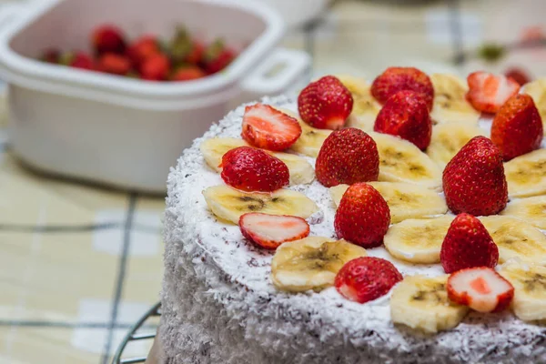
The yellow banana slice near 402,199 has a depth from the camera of 57.1 cm.
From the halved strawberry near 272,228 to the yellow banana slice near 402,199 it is 6.3 cm.
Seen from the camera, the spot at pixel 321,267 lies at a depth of 52.7 cm.
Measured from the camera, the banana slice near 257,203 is 56.2 cm away.
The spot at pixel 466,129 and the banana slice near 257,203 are 12.1 cm apart.
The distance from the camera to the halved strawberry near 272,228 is 54.3 cm.
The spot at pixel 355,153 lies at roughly 57.0 cm from the camera.
